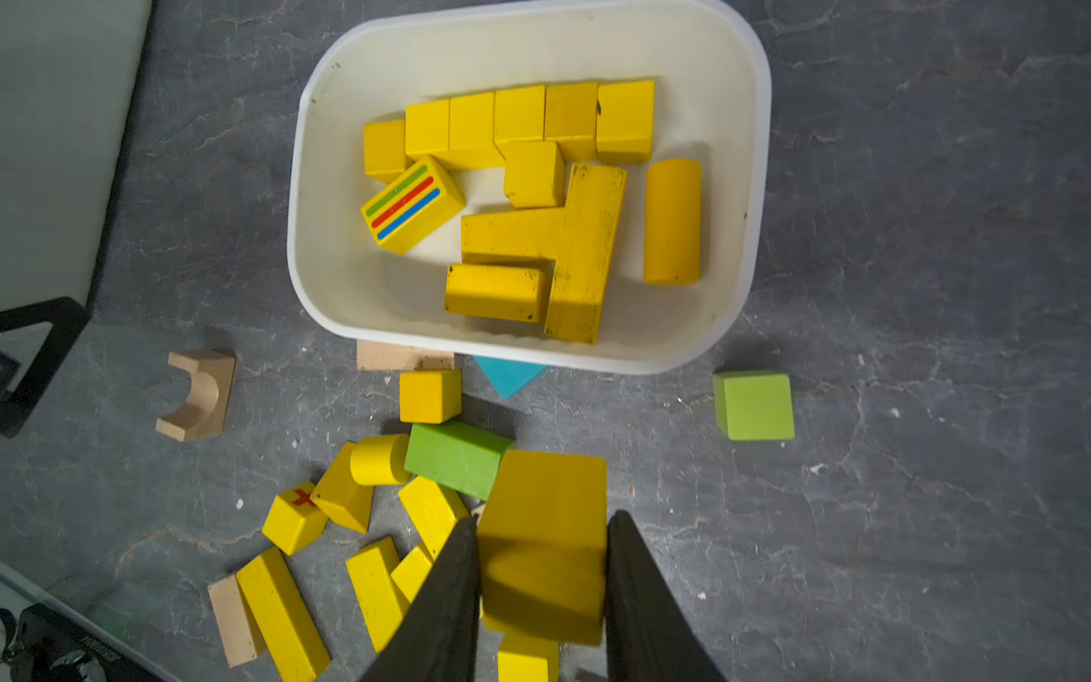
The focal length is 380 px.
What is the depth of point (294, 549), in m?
0.262
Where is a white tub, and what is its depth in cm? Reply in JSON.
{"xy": [731, 177], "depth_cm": 18.7}
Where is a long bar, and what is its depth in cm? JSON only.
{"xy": [584, 255], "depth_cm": 21.6}
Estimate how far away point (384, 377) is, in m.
0.278
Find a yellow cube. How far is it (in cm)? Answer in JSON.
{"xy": [295, 517], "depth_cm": 25.9}
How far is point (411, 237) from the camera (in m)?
0.260
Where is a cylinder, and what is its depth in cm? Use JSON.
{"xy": [672, 220], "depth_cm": 20.7}
